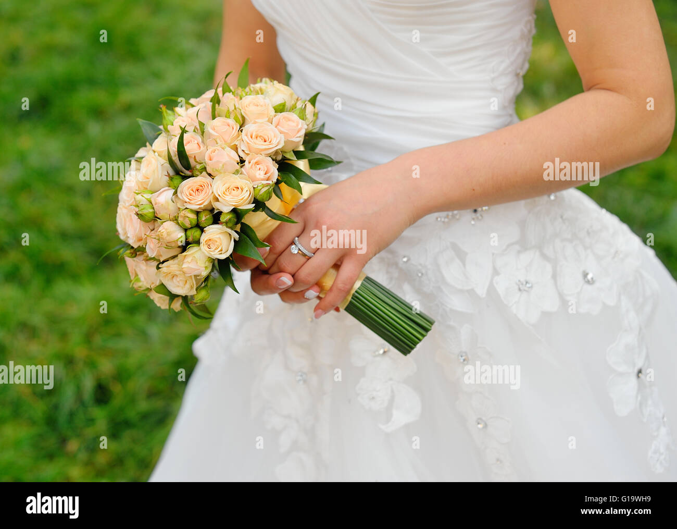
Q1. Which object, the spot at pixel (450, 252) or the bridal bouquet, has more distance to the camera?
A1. the spot at pixel (450, 252)

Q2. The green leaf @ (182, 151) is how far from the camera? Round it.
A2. about 79 cm

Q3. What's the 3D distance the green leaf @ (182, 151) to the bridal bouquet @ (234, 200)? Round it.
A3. about 7 cm

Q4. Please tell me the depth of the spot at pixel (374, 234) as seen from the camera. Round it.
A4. about 82 cm

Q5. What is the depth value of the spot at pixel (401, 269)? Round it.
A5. about 91 cm

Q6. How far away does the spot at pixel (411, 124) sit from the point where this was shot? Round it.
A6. about 89 cm

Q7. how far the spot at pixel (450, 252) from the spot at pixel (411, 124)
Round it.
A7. about 13 cm

